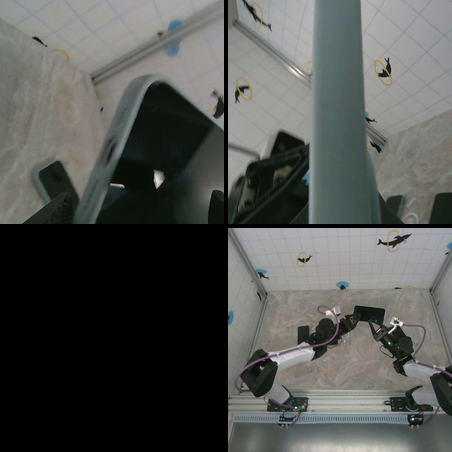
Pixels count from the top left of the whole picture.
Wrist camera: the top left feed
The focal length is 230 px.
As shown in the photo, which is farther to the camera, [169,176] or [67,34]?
[67,34]

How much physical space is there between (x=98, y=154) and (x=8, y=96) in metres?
0.257

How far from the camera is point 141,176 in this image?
0.286ft

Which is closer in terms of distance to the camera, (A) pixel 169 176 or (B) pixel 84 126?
(A) pixel 169 176

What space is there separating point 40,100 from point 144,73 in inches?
14.75

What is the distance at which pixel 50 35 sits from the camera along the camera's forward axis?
24.28 inches

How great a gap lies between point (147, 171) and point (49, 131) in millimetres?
412

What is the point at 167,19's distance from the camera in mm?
673

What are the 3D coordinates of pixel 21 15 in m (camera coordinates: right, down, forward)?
(-0.196, -0.211, 0.542)

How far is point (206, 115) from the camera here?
110 mm

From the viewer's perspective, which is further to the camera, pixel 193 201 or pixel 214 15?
pixel 214 15

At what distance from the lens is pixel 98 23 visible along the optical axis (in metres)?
0.623

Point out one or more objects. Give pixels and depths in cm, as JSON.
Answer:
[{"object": "case", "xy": [145, 158], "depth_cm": 8.8}]

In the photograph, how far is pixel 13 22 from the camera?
0.554 meters

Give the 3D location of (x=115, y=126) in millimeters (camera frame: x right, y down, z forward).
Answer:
(1, 6, 88)

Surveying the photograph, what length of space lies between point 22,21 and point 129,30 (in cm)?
27.3

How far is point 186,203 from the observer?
0.106 meters

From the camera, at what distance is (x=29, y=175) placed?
0.385 m
